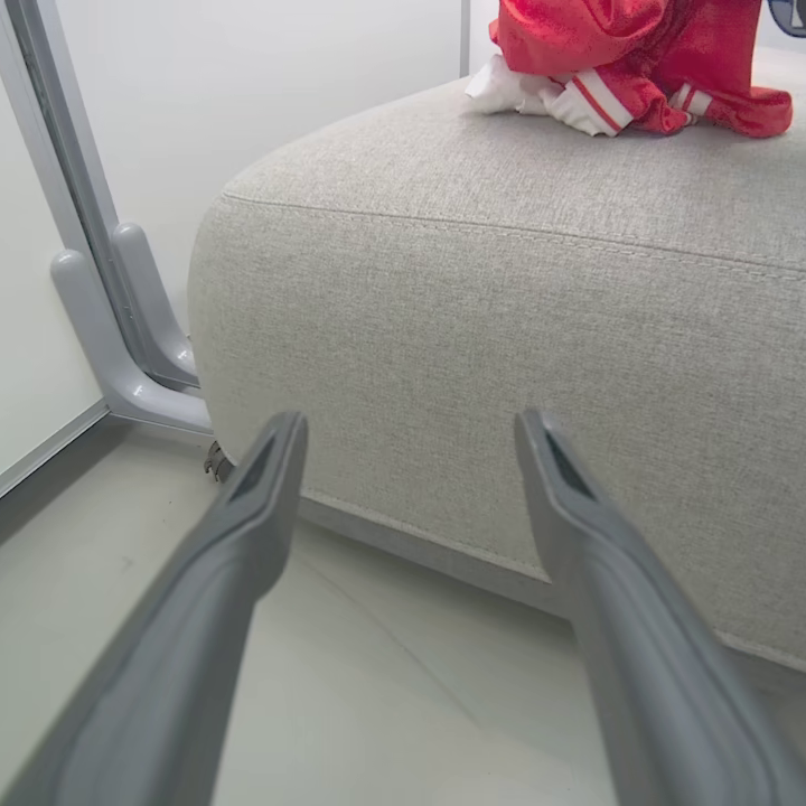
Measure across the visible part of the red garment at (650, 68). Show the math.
True size ≈ 12.9 cm
Edges: (511, 68), (751, 68)
Apparent size = 751 − 511 = 240 px
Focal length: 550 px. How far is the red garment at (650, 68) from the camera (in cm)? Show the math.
Depth = focal length × true size ÷ apparent size = 550 × 12.9 ÷ 240 = 29.6 cm
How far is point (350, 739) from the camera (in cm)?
39.6
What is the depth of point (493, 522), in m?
0.348
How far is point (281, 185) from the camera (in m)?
0.351
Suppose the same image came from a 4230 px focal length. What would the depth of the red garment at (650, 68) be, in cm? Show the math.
Depth = focal length × true size ÷ apparent size = 4230 × 12.9 ÷ 240 = 227.4 cm
